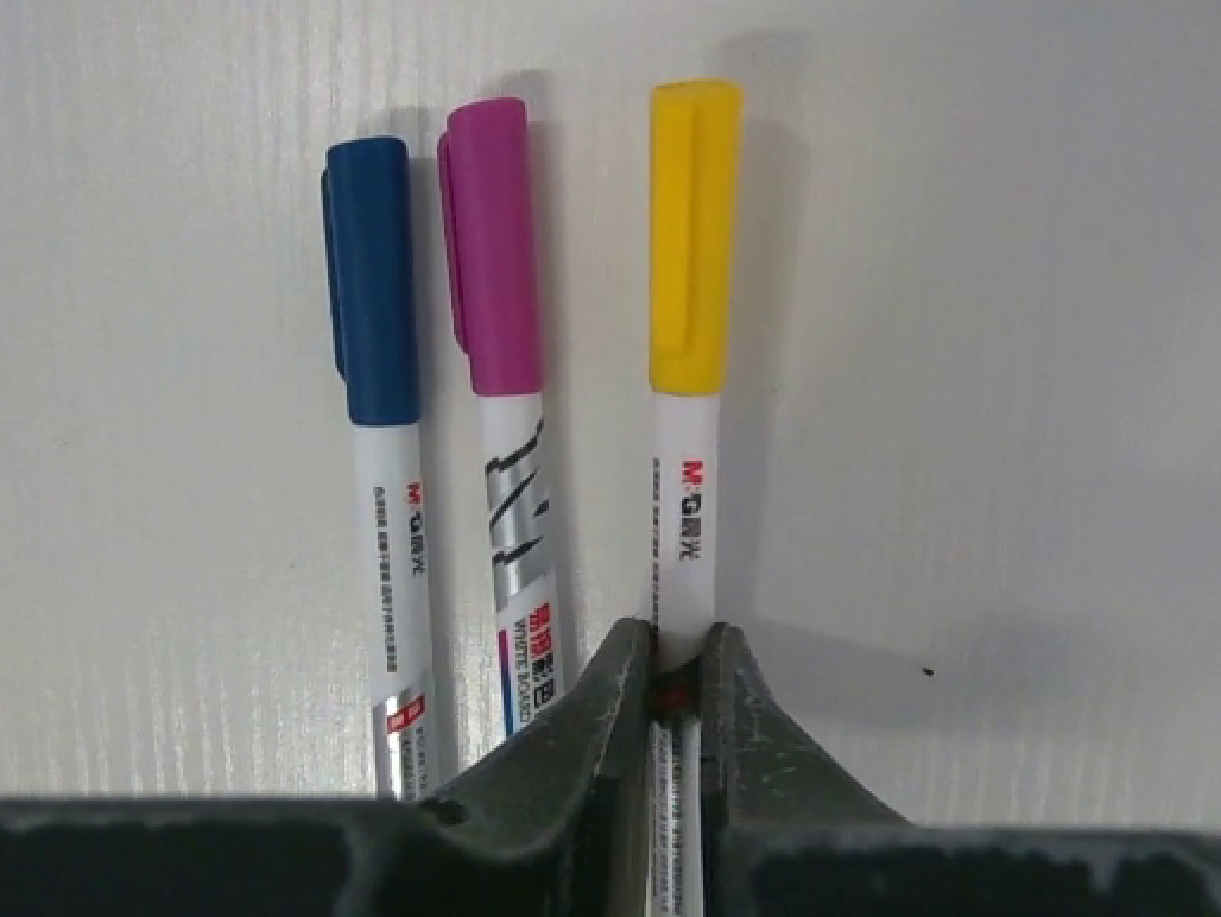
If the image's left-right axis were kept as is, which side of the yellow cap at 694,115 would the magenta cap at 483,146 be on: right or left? Left.
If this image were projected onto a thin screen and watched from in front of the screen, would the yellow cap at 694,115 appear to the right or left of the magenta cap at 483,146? Right.
